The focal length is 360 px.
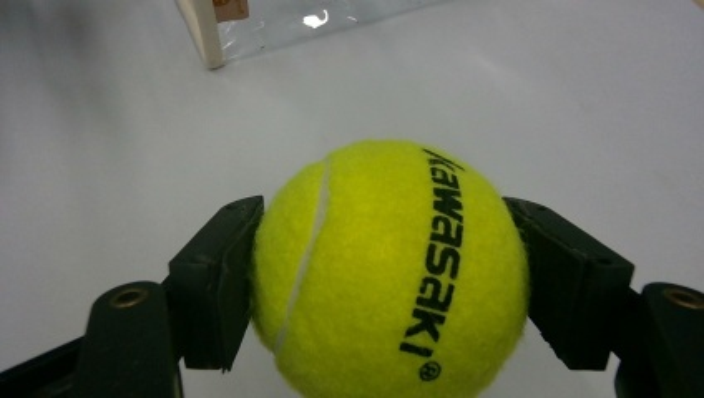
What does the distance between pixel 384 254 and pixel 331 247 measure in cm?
1.0

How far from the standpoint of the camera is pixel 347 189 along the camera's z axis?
0.071 metres

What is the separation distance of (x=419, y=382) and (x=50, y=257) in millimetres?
178

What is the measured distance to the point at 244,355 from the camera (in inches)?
5.98

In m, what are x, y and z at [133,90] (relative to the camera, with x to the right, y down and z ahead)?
(-0.123, -0.062, 0.203)

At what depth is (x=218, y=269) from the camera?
0.068 m

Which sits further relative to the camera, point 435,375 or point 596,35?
point 596,35

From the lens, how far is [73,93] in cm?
19.9

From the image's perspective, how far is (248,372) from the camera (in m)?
0.150

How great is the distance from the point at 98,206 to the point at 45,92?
83mm

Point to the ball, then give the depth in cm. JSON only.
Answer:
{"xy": [389, 269], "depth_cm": 6.5}

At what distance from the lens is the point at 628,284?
0.223ft

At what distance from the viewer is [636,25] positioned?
0.251m

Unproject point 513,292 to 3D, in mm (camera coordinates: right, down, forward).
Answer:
(32, 18, 71)

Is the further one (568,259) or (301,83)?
(301,83)

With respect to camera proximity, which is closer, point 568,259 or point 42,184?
point 568,259

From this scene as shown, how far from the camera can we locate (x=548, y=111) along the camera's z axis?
8.45 inches

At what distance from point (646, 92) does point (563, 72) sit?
53 mm
